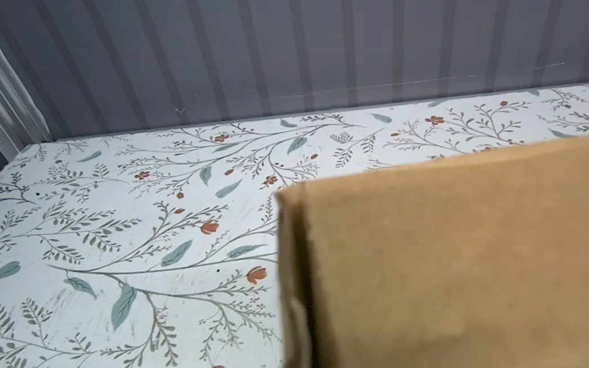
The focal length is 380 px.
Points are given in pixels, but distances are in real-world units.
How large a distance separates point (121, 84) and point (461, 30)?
16.46 inches

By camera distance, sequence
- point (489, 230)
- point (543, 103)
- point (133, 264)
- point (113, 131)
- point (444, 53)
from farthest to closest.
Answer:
point (113, 131)
point (444, 53)
point (543, 103)
point (133, 264)
point (489, 230)

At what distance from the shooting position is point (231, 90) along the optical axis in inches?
20.24

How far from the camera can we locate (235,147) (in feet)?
1.42

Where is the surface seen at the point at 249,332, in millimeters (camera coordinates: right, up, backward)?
(-29, -91, -242)

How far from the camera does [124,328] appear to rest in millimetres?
264

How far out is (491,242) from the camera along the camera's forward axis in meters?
0.05

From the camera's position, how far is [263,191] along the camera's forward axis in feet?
1.19

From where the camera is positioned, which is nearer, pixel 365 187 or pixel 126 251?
pixel 365 187

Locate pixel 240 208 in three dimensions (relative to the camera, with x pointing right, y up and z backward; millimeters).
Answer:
(-47, -23, -347)

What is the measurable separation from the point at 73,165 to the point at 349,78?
0.33 metres

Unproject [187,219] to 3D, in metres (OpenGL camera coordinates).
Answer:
(-0.093, -0.032, -0.348)

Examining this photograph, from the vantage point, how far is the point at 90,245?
343 mm

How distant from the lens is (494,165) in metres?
0.07

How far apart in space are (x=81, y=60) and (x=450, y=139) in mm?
445

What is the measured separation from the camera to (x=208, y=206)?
0.36 metres

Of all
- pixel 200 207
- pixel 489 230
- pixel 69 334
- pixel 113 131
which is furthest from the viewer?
pixel 113 131

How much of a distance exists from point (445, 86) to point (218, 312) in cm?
38.2

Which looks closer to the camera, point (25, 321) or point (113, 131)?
point (25, 321)

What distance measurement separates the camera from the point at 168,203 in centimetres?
37.2

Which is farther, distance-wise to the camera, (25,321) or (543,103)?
(543,103)

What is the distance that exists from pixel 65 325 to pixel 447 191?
0.984ft

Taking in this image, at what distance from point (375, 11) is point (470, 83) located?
14.5 centimetres
